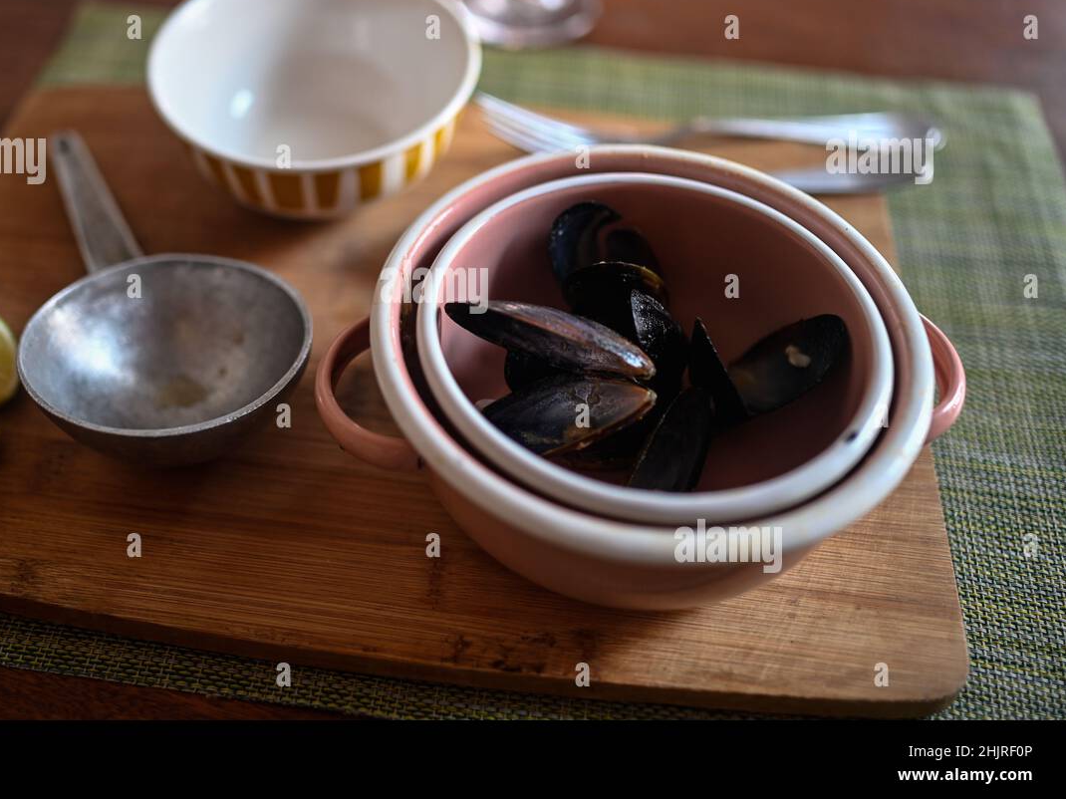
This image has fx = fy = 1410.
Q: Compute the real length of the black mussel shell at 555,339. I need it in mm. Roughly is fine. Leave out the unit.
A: 64
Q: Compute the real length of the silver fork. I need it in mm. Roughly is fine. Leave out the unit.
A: 182
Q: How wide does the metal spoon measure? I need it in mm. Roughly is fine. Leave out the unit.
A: 77
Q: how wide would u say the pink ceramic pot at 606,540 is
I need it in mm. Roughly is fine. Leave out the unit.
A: 173
